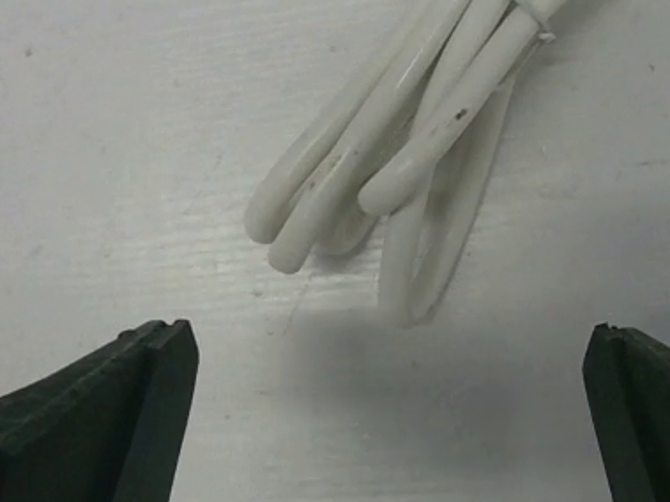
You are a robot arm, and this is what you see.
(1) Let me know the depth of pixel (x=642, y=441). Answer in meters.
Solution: The depth of pixel (x=642, y=441) is 0.114m.
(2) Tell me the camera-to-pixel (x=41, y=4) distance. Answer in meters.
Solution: Pixel (x=41, y=4) has a depth from the camera of 0.218m.
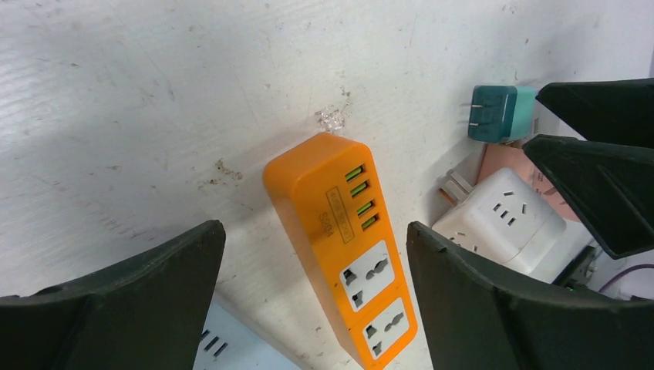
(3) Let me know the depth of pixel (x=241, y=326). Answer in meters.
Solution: The depth of pixel (x=241, y=326) is 0.156m.
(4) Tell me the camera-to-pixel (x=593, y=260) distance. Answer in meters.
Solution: Pixel (x=593, y=260) has a depth from the camera of 0.521m.
